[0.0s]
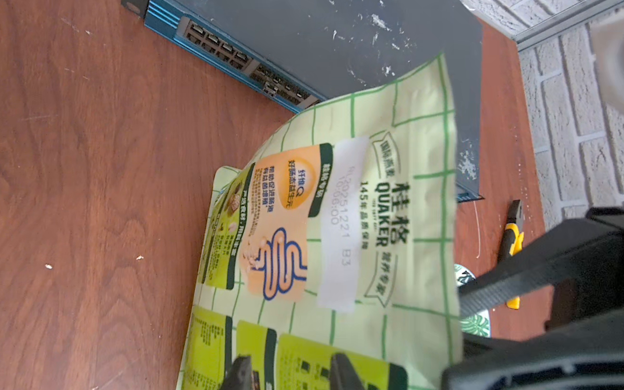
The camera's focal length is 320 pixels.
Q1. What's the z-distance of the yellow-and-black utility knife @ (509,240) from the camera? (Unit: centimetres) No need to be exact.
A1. 55

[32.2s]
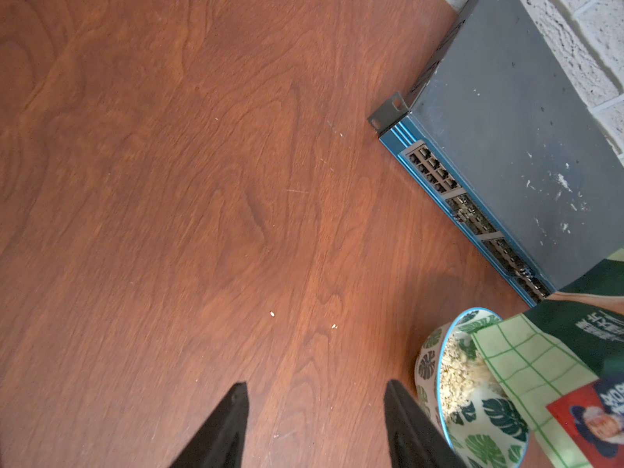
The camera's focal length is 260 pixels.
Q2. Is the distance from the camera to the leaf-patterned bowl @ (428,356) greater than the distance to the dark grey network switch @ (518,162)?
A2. No

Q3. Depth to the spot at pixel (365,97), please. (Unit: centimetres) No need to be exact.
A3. 27

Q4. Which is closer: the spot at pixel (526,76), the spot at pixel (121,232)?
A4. spot at pixel (121,232)

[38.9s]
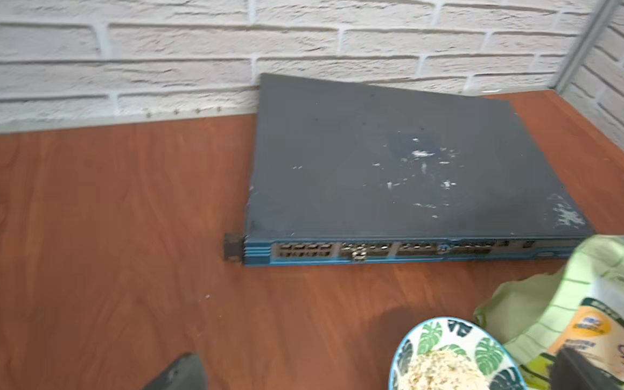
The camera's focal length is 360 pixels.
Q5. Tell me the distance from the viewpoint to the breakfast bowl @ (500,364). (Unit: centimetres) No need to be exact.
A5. 31

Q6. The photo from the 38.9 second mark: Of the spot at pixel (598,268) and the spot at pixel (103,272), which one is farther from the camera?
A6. spot at pixel (103,272)

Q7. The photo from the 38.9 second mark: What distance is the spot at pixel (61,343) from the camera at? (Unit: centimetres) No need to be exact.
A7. 36

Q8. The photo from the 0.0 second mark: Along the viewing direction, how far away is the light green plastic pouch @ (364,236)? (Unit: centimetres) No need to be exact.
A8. 14

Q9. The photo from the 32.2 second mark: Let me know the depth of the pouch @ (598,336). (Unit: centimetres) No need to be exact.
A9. 17

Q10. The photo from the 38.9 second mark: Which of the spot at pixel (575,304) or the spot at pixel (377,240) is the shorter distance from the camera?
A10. spot at pixel (575,304)

